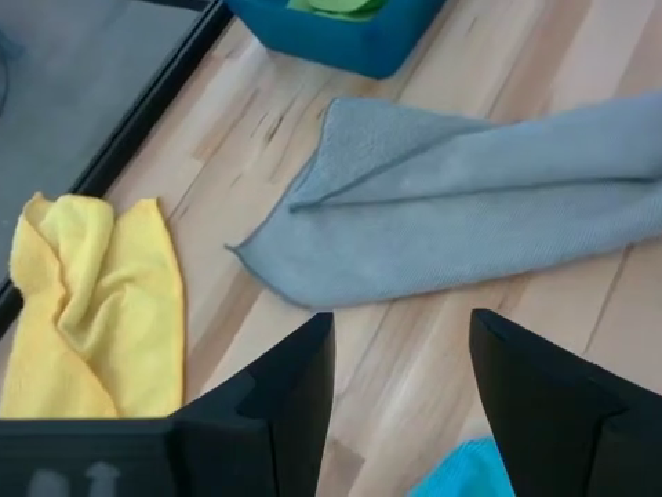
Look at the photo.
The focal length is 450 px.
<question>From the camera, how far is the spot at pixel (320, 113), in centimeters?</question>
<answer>It's 40.3 cm away.</answer>
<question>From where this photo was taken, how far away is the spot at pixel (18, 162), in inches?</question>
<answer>Looks like 84.4 in.</answer>
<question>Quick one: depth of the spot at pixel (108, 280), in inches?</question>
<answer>Roughly 15.6 in.</answer>
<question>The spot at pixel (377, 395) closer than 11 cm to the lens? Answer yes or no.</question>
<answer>no</answer>
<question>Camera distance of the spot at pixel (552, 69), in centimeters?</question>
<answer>Maybe 33.5 cm.</answer>
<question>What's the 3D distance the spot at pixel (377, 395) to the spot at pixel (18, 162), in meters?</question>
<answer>Just about 2.420 m.</answer>
